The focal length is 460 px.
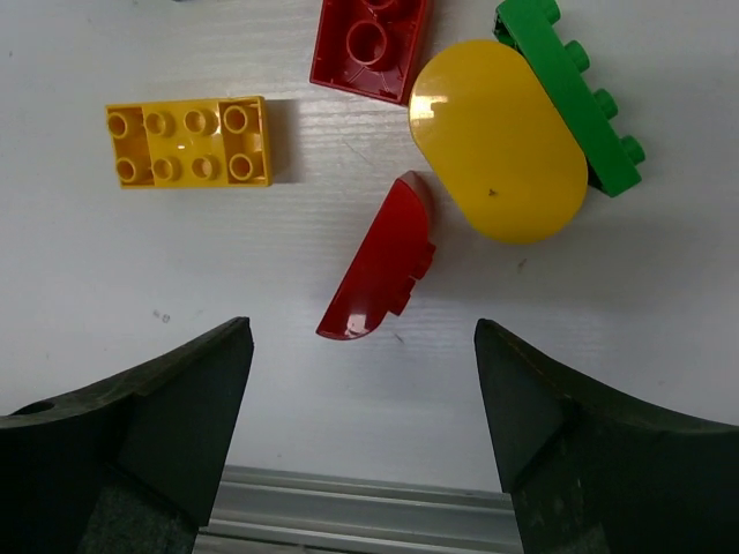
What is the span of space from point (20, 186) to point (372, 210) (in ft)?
0.55

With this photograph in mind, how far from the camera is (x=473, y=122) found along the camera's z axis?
5.22 inches

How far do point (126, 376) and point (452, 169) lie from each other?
0.10 m

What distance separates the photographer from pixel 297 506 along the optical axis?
0.788 feet

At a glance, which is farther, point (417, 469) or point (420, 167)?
point (417, 469)

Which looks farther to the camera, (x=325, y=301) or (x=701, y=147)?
(x=325, y=301)

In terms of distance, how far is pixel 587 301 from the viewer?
0.17 metres

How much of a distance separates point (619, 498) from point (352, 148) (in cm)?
14.2

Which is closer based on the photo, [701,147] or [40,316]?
[701,147]

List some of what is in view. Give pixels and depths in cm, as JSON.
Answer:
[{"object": "flat yellow brick", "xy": [191, 141], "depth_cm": 16.5}, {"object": "green brick", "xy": [572, 92], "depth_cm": 12.5}, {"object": "curved red brick", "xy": [381, 260], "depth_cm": 15.0}]

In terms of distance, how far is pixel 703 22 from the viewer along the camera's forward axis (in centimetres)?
13.9

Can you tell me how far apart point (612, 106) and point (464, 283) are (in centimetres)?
8.0

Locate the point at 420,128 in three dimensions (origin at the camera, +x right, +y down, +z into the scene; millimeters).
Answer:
(12, -43, 136)

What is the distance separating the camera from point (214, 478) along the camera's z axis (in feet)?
0.39

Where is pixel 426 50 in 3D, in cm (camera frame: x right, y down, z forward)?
(1.6, -7.8, 15.7)

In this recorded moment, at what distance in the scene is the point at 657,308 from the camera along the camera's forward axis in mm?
168

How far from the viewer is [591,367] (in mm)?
180

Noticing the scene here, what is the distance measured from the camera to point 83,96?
0.19 meters
